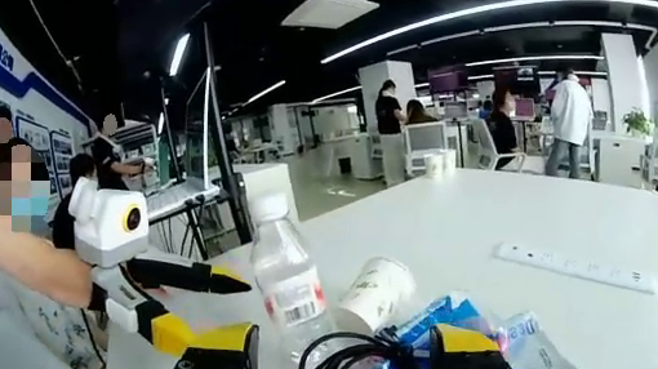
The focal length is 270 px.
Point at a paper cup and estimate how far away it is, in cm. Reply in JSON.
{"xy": [382, 288], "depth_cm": 27.0}
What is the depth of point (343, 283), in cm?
39.2
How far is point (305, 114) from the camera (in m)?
5.043
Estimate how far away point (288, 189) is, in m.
1.977
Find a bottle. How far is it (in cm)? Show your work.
Pixel: (288, 280)
Opposite edges: (259, 285), (315, 266)
Span in pixels = sqrt((315 - 259)^2 + (285 - 266)^2) = 59 px
Physical span: about 5.0 cm
Distance = focal length * physical span / span in pixels = 270 * 5.0 / 59 = 22.9 cm
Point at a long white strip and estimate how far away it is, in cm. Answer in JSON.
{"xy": [376, 39], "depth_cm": 378.7}
